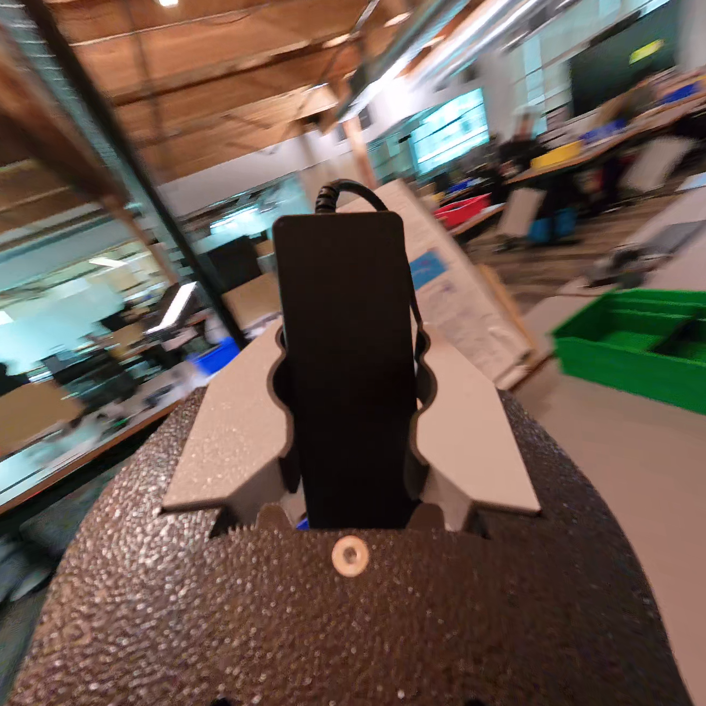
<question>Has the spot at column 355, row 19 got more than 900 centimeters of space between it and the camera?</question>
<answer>No.</answer>
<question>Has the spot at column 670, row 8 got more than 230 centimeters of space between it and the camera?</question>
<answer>Yes.</answer>
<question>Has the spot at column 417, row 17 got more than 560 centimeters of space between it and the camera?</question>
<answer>No.</answer>
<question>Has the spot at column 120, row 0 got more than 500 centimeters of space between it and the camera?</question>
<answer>No.</answer>
